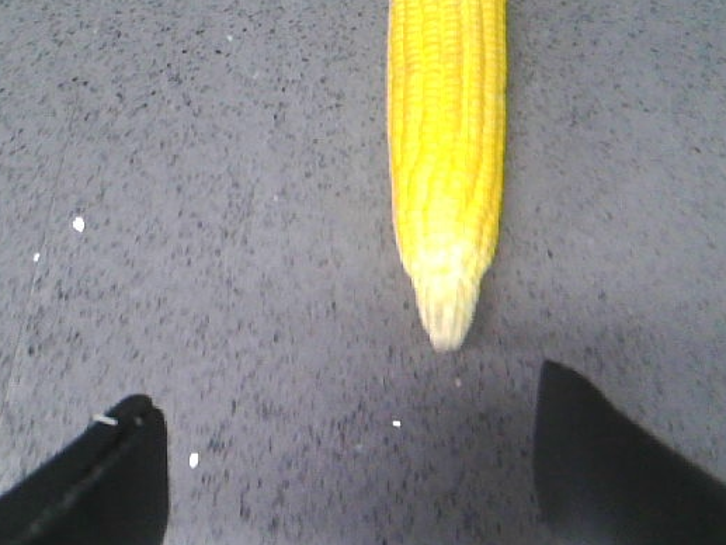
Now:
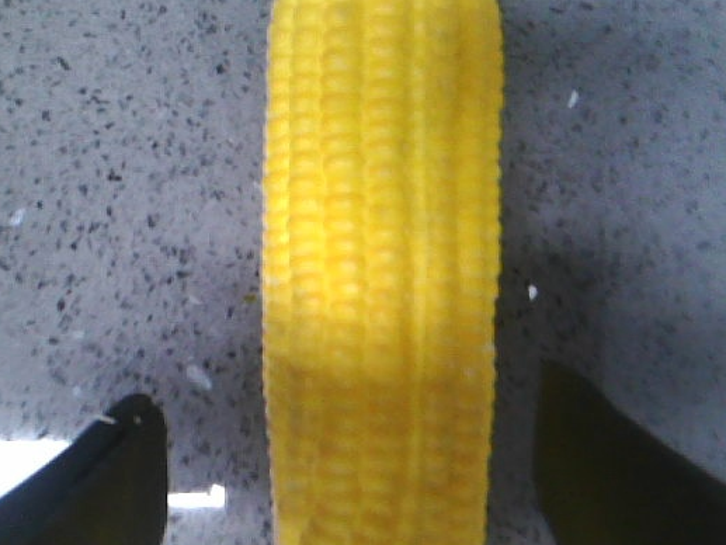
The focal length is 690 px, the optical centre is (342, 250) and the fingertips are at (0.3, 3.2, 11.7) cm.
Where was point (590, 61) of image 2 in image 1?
[555, 17]
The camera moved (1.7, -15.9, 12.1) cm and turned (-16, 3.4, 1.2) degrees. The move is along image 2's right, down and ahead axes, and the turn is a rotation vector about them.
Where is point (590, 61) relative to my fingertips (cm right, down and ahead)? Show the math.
Match in image 1: (555, 17)
Lens distortion: small
Corrected for the turn = (555, 17) rotated by (16, -3.4, -1.2) degrees = (531, -225)
Disparity in y = -225 - 61 = -286 px
Pixels from centre = -225 - 250 = -475 px
Depth = (focal length · move down - pixels from centre · move ahead) / disparity = (690 · (-15.9) - (-475) · 12.1) / (-286) = (-10971 - (-5747.5)) / (-286) = -5223.5 / (-286) = 18.3 cm
Right of the camera = (x - centre x) · depth / focal length = (590 - 342) · 18.3 / 690 = 6.6 cm
Down from the camera = (y - centre y) · depth / focal length = (61 - 250) · 18.3 / 690 = -5.0 cm
Offset = (right, down, depth) - fingertips = (6.6, -5.0, 18.3) - (0.3, 3.2, 11.7) = (6.3, -8.2, 6.6) cm
Between the fingers? no
